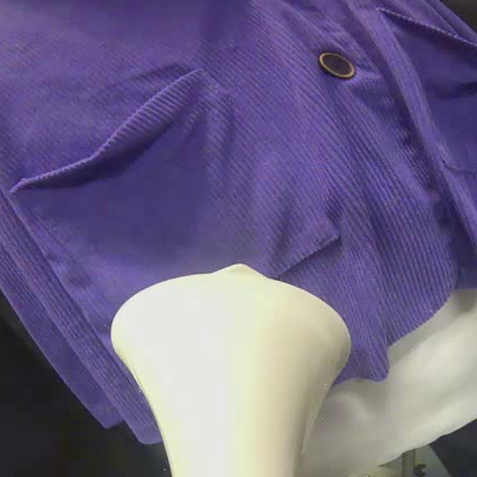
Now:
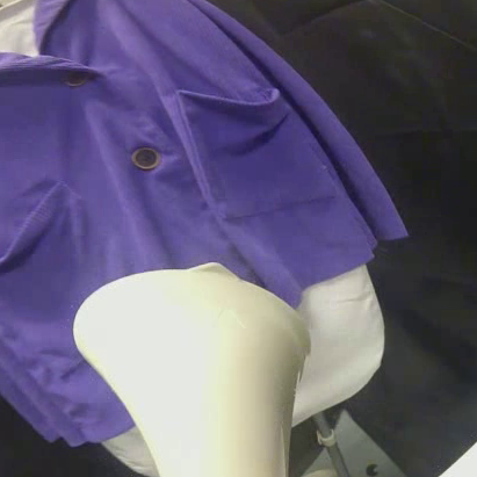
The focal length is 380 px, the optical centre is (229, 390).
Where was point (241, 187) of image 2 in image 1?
[451, 134]
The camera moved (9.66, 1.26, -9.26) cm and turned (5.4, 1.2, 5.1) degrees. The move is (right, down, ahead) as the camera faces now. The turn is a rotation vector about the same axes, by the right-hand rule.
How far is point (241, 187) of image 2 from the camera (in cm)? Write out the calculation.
Same point in image 1: (451, 134)
Lens distortion: too large to triangulate
Estimated depth ≈ 24.5 cm
